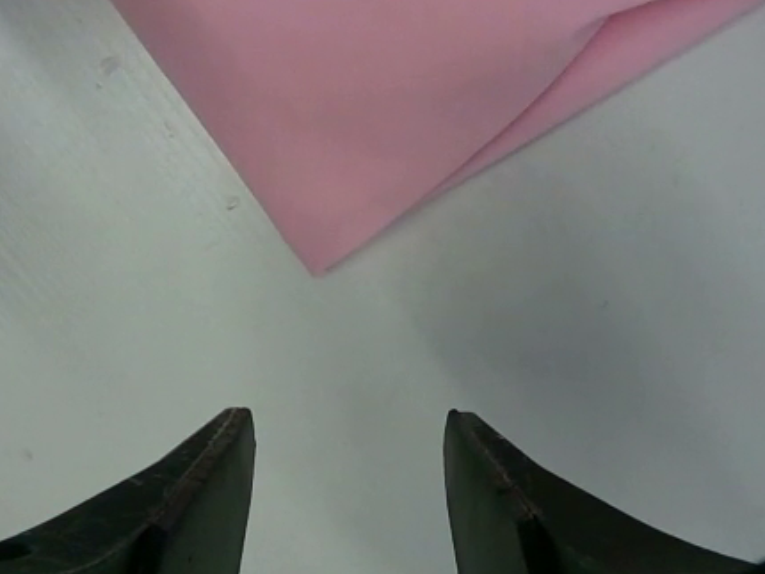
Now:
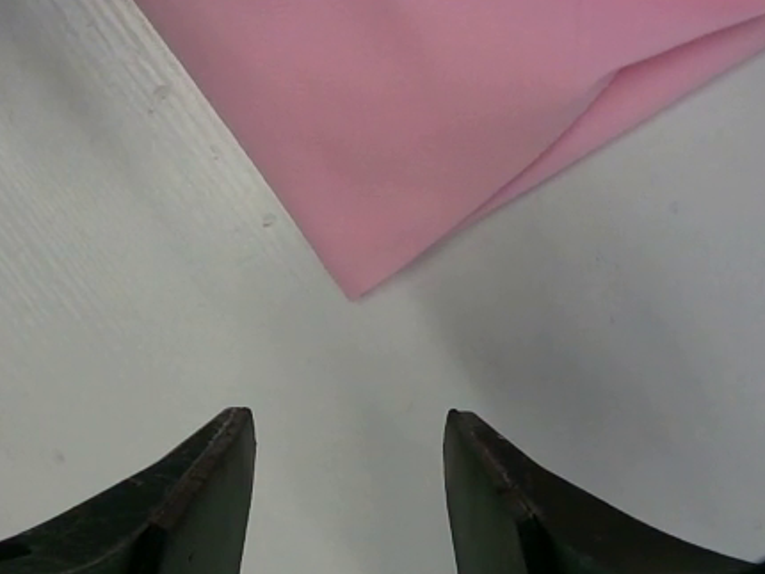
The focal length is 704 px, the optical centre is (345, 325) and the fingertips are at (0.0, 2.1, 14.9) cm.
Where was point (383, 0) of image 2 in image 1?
out of view
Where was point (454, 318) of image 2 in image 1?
[431, 296]
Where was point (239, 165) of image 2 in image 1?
[197, 143]
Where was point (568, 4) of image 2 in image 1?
out of view
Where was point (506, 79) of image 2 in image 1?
[484, 31]
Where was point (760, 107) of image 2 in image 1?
out of view
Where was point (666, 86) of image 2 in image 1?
[662, 38]
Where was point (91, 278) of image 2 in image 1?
[47, 268]
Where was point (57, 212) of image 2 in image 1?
[5, 200]
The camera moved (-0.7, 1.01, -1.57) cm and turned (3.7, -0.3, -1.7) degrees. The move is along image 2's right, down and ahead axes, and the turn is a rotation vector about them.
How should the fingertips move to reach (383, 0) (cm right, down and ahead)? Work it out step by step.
Same point in image 1: out of view, so can't triangulate
Depth by eye ≈ 20.3 cm
Right of the camera = (x - centre x) · depth / focal length = (383 - 345) · 20.3 / 704 = 1.1 cm
Down from the camera = (y - centre y) · depth / focal length = (0 - 325) · 20.3 / 704 = -9.4 cm
From the fingertips = (right, down, depth) - fingertips = (1.1, -9.4, 20.3) - (0.0, 2.1, 14.9) = (1.1, -11.5, 5.4) cm
Between the fingers? no
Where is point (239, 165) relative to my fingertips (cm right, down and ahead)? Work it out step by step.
Same point in image 1: (197, 143)
Lens distortion: small
Corrected for the turn = (197, 143) rotated by (-3.7, 0.3, 1.7) degrees = (208, 187)
Shift in x = 208 - 239 = -31 px
Pixels from centre = 208 - 345 = -137 px
Depth = (focal length · move right - pixels from centre · move ahead) / shift = (704 · (-0.7) - (-137) · (-1.57)) / (-31) = (-492.8 - 215.09) / (-31) = -707.89 / (-31) = 22.8 cm
Right of the camera = (x - centre x) · depth / focal length = (239 - 345) · 22.8 / 704 = -3.4 cm
Down from the camera = (y - centre y) · depth / focal length = (165 - 325) · 22.8 / 704 = -5.2 cm
From the fingertips = (right, down, depth) - fingertips = (-3.4, -5.2, 22.8) - (0.0, 2.1, 14.9) = (-3.4, -7.3, 7.9) cm
Between the fingers? no
